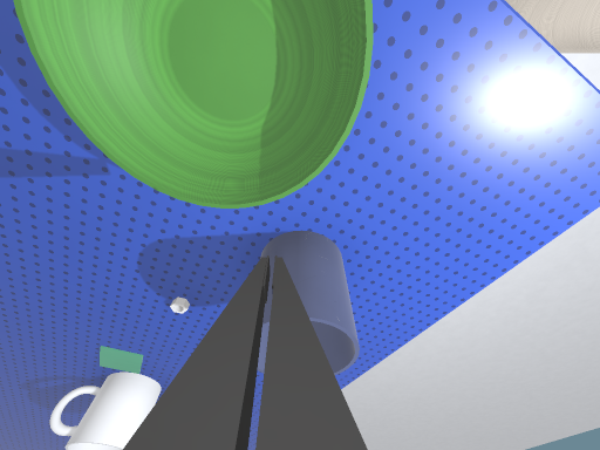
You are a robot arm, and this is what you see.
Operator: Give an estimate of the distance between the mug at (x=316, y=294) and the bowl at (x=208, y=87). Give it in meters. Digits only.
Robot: 0.150
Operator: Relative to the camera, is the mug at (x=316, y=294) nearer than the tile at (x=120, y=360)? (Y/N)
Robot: Y
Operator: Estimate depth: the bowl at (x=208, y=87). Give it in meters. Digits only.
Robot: 0.157
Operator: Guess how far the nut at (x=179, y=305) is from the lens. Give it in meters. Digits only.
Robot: 0.271
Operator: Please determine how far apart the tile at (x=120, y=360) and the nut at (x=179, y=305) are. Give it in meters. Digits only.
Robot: 0.178
